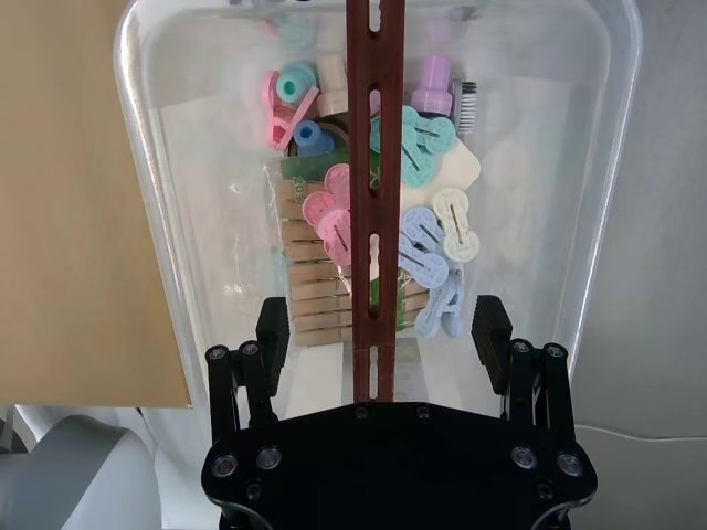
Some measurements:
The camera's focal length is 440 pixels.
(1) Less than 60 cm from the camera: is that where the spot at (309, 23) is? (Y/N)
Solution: Y
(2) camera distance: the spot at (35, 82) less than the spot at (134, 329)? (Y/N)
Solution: Y
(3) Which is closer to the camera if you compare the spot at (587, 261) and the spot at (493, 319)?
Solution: the spot at (493, 319)
